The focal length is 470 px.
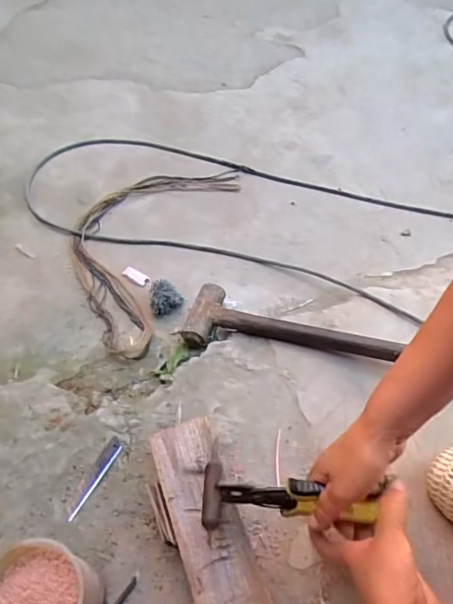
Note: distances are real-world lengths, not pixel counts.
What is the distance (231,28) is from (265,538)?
112.8 cm

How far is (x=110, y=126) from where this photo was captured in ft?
3.210

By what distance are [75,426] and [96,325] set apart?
0.171 meters

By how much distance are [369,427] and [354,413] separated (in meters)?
0.185

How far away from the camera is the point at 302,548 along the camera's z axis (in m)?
0.518

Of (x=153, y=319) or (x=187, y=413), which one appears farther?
(x=153, y=319)

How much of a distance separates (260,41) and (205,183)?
0.502 meters

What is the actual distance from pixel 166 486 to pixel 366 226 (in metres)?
0.563

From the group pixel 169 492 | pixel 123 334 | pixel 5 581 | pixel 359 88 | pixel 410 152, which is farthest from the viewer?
pixel 359 88

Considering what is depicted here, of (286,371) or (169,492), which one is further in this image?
(286,371)

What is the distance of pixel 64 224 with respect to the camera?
0.820 m

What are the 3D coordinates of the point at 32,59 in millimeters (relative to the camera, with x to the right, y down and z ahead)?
(-438, -546, 1051)

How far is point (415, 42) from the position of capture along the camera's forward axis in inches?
45.27

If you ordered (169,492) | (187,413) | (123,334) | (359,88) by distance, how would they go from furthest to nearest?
(359,88), (123,334), (187,413), (169,492)

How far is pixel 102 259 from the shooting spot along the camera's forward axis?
782 millimetres

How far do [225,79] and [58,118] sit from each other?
38.1 cm

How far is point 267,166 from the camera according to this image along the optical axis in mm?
897

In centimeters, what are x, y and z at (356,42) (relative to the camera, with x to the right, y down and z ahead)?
(31.5, -63.0, 113.1)

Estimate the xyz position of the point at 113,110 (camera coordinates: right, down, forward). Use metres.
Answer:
(-0.241, -0.409, 0.997)

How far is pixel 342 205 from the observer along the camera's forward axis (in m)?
0.858

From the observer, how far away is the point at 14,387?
0.630 metres

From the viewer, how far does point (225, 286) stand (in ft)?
2.460

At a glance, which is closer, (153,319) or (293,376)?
(293,376)
